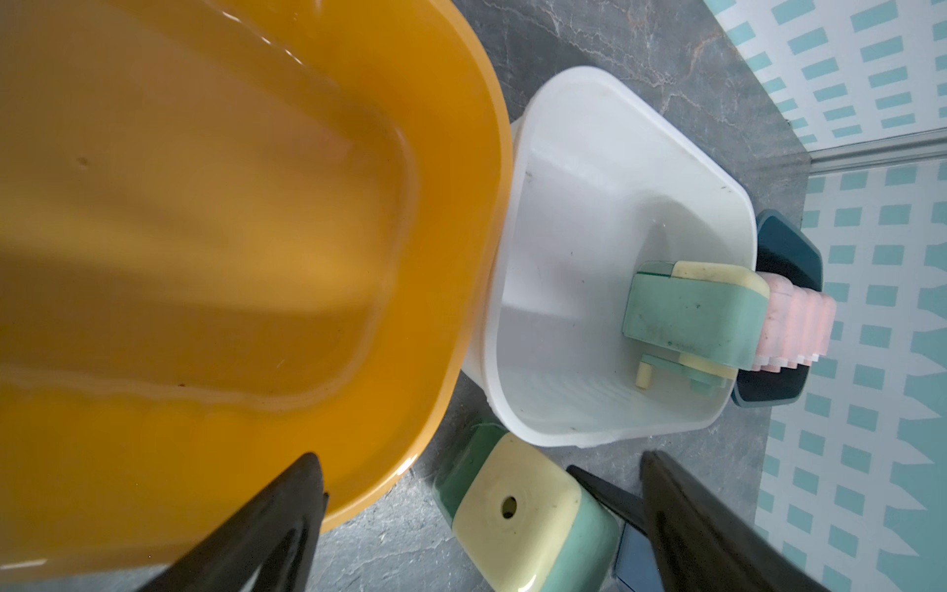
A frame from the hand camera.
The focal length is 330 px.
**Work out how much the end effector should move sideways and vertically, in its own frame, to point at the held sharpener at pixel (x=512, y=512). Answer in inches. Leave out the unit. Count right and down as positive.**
[0.7, 3.2]

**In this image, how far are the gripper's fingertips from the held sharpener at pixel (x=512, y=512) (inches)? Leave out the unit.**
3.6

